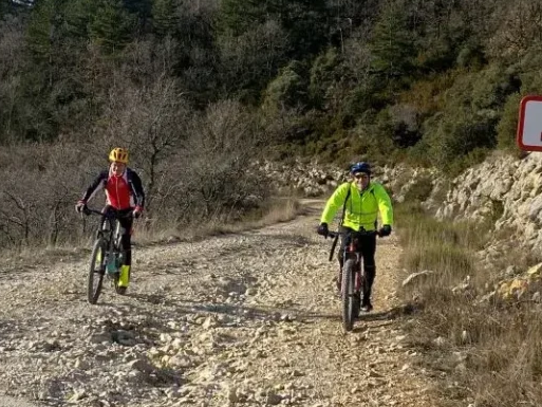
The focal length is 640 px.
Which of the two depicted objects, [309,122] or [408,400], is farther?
[309,122]

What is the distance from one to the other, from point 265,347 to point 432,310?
189cm

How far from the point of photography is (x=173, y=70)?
159 feet

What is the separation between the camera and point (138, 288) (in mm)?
8345

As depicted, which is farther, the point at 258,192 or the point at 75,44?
the point at 75,44

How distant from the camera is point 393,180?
97.1 ft

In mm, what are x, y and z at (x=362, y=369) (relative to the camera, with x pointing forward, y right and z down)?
(5311, 763, 1379)

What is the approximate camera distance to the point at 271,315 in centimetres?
727

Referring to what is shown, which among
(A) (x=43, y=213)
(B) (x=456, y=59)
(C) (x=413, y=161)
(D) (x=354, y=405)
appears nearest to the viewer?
(D) (x=354, y=405)

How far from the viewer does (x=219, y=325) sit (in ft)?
22.1

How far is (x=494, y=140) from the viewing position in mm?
20905

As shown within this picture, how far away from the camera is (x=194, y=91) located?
4719 cm

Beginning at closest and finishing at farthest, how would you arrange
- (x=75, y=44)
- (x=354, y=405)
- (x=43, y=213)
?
1. (x=354, y=405)
2. (x=43, y=213)
3. (x=75, y=44)

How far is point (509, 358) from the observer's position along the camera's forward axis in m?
4.87

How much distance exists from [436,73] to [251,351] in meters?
35.4

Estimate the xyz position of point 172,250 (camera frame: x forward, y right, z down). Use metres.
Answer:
(11.73, -1.80, 0.85)

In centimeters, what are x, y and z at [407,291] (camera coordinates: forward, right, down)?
(791, 168, 108)

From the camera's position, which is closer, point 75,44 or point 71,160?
point 71,160

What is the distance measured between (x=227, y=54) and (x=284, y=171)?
15385 mm

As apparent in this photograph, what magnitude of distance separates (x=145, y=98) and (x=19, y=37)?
126 ft

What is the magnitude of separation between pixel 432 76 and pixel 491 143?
728 inches

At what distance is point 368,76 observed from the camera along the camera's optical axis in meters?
41.3

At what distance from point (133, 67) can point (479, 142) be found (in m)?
31.2
